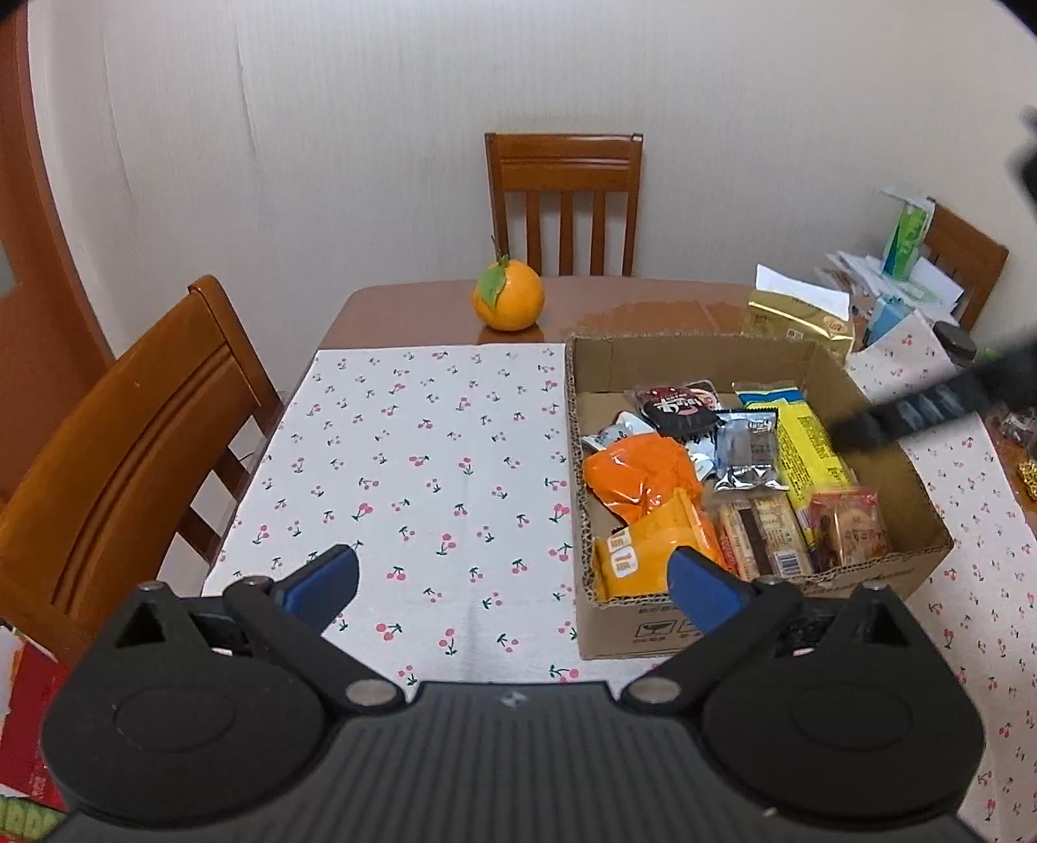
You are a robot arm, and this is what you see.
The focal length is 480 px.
Operator: If the orange @ (509, 291) is ranked as more distant from the camera than the long yellow pack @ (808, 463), is that ranking correct or wrong?
Robot: Correct
Operator: Numbering them 1 and 2 from the right in this photo, which gets number 1, the long yellow pack or the orange @ (509, 291)?
Robot: The long yellow pack
Operator: If this photo is mirrored horizontally, which side of the long yellow pack will the orange @ (509, 291) be on, left or right?
Robot: Right
